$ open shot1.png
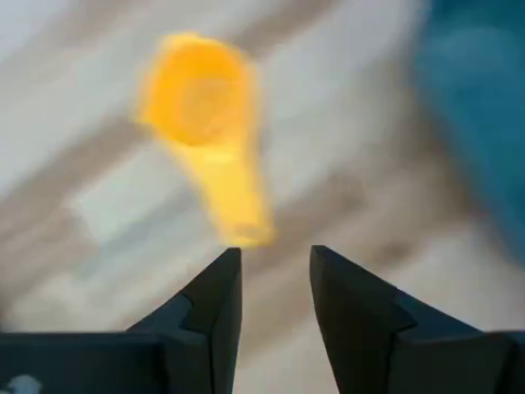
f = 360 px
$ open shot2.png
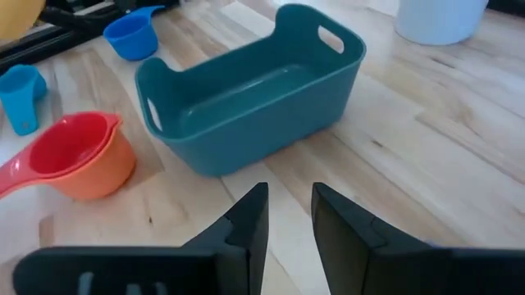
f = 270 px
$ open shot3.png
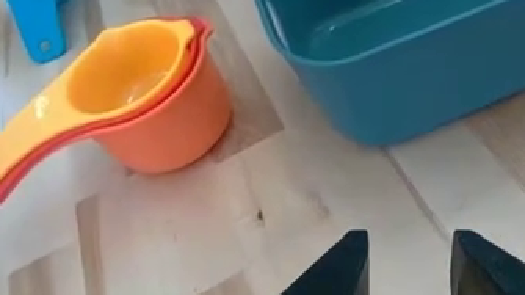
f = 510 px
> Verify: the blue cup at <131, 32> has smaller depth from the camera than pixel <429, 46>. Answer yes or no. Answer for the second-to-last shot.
no
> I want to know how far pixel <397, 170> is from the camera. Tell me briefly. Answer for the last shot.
Maybe 10.1 inches.
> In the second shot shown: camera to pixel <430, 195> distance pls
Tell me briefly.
I'd say 8.9 inches.
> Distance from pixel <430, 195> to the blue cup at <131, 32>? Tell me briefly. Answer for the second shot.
Around 19.1 inches.
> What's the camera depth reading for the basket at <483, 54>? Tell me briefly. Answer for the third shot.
Roughly 8.5 inches.
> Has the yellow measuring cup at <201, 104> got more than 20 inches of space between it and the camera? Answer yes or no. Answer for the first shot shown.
no
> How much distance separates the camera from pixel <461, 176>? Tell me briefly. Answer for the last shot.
I'd estimate 9.5 inches.
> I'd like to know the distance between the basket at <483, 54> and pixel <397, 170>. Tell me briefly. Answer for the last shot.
2.9 inches or so.
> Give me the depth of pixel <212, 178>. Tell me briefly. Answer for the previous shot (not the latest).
Pixel <212, 178> sits about 10.5 inches away.
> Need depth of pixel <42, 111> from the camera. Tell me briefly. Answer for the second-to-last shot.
Pixel <42, 111> sits about 15.3 inches away.
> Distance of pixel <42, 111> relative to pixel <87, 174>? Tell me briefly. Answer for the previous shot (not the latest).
About 9.4 inches apart.
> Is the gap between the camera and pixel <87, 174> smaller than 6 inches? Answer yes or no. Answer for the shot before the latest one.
no
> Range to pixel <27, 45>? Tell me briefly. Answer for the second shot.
It's roughly 19.9 inches from the lens.
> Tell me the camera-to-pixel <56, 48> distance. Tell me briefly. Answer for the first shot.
Roughly 10.5 inches from the viewpoint.
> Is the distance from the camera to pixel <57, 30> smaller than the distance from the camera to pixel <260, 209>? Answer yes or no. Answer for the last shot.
no
